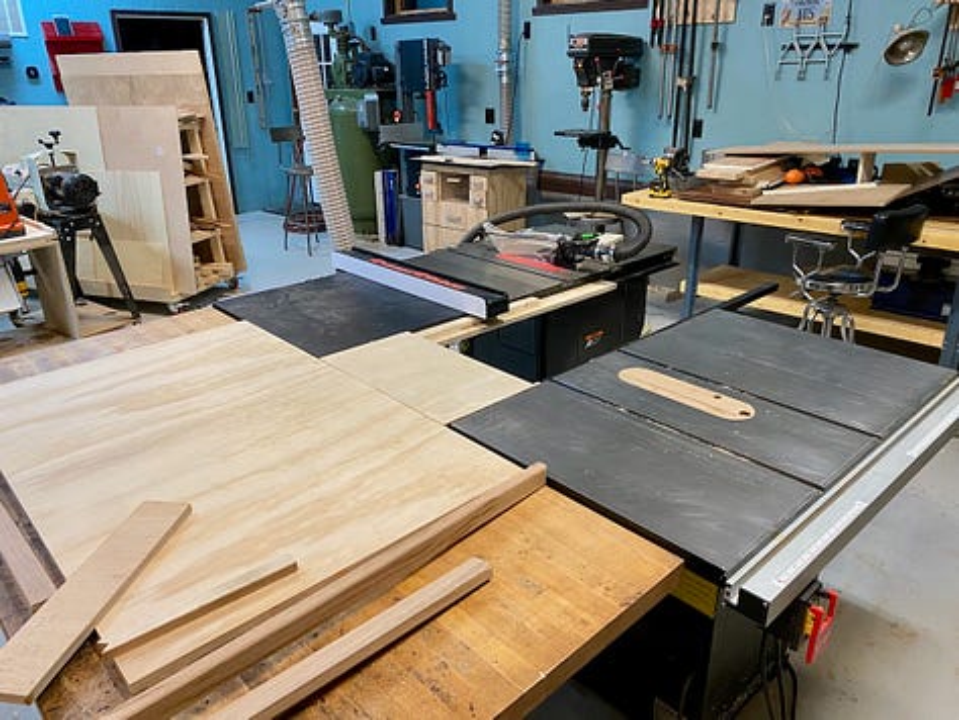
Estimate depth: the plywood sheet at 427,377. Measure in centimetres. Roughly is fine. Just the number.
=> 296
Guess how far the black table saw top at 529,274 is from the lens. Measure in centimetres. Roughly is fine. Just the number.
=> 369
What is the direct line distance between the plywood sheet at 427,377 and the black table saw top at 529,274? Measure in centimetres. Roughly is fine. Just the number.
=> 89
